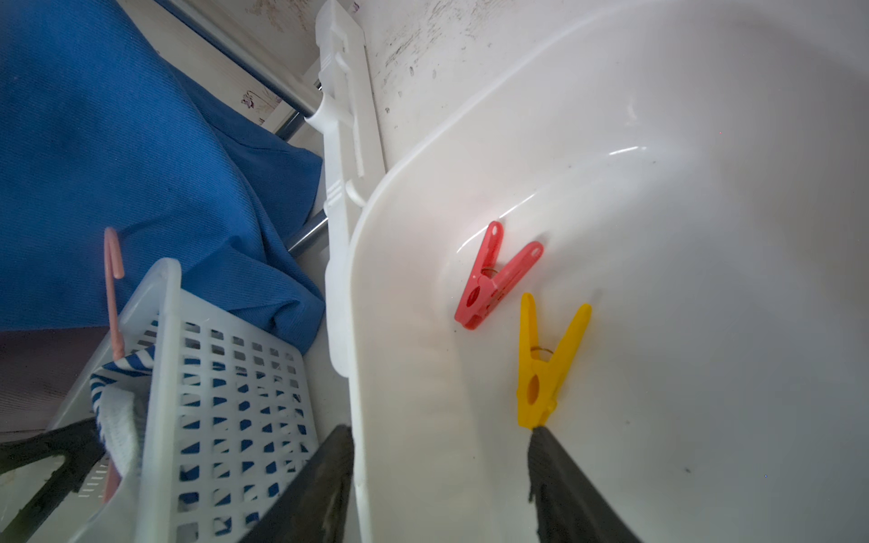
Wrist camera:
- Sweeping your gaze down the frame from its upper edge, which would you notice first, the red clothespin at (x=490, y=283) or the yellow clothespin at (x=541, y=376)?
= the red clothespin
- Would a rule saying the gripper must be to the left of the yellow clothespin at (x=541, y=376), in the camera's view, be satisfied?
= yes
